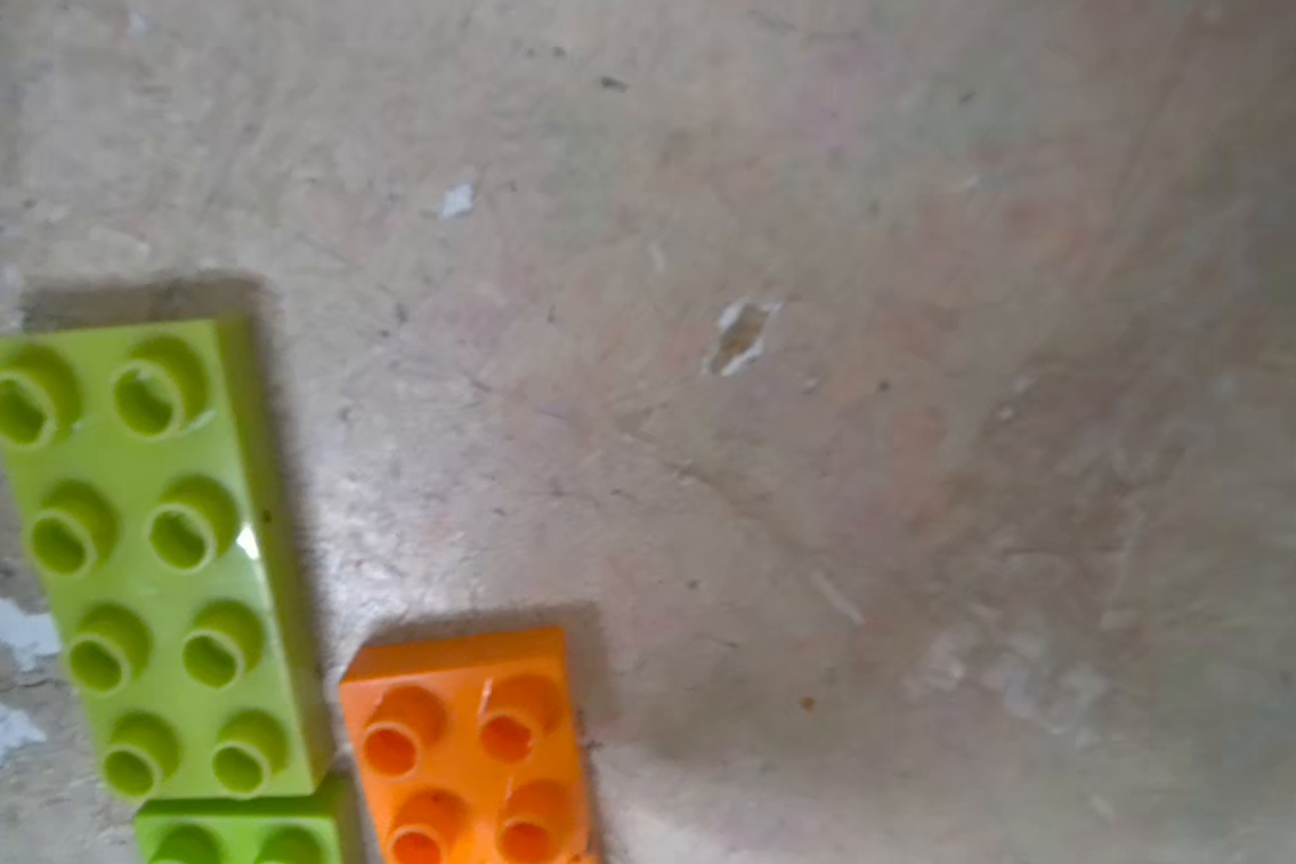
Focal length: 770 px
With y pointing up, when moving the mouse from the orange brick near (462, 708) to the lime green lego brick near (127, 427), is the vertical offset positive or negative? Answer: positive
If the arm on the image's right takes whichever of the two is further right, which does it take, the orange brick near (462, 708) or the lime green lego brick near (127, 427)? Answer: the orange brick
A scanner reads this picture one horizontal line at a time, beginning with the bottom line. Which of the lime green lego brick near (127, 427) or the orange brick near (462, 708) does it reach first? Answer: the orange brick
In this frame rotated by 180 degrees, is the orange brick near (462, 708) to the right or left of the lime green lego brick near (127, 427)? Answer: left
